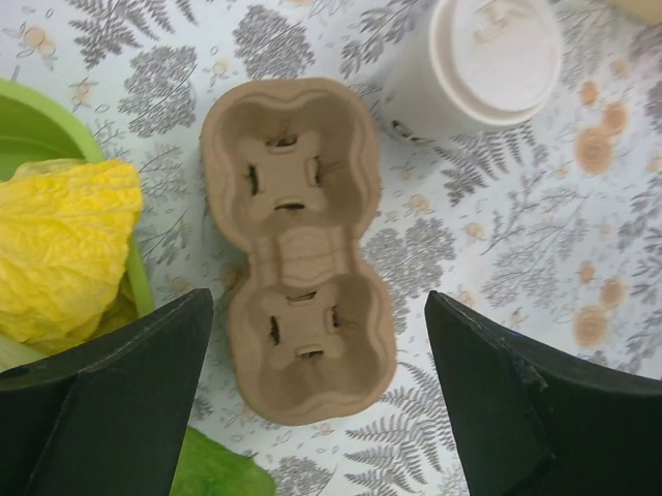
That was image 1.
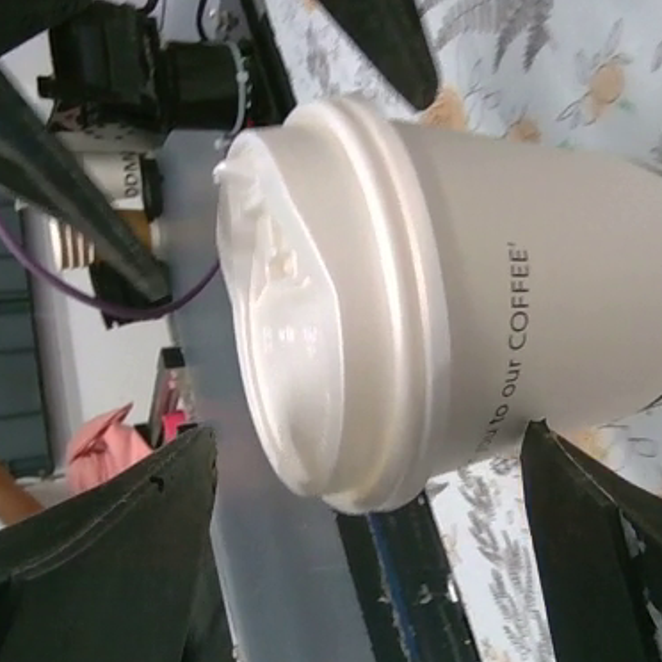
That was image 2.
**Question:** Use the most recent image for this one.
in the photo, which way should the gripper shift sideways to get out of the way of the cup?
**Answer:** Left

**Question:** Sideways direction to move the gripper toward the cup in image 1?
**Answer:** Right

